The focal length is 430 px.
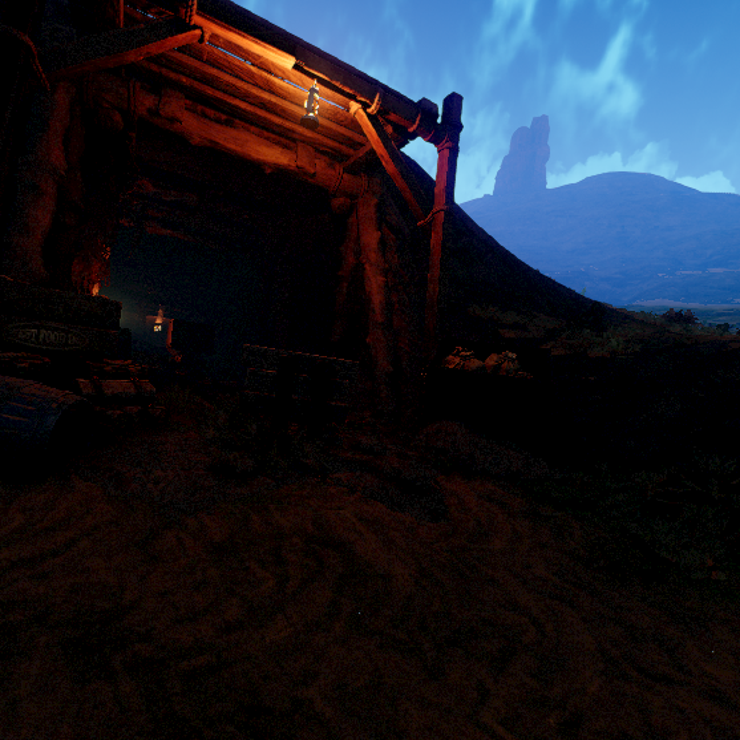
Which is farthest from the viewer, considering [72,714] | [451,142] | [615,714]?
[451,142]

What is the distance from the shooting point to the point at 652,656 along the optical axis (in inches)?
83.4

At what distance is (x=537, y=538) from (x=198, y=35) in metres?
6.13

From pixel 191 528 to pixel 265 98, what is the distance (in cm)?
623

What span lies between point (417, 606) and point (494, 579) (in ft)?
2.39

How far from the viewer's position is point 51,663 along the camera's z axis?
1.47 meters

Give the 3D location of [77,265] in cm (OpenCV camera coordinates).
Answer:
(-527, -187, 772)

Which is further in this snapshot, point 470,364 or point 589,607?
point 470,364

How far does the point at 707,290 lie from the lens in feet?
261

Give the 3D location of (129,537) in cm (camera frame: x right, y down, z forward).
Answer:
(-136, 95, 235)

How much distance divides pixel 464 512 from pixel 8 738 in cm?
322

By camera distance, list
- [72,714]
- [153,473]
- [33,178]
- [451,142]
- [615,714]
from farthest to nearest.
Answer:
1. [451,142]
2. [33,178]
3. [153,473]
4. [615,714]
5. [72,714]

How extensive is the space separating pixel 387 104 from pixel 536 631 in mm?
5968

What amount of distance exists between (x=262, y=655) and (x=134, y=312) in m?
22.4

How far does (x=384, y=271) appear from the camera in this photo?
7.60 meters

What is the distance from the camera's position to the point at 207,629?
69.8 inches

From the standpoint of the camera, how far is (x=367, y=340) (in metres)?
7.06

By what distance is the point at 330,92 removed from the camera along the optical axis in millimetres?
6040

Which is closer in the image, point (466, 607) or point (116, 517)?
point (466, 607)

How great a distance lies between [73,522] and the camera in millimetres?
2344

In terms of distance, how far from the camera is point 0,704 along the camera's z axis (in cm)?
127

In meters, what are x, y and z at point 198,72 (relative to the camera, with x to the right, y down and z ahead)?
(-2.35, -4.06, 6.00)

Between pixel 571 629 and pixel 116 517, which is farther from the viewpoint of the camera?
pixel 116 517
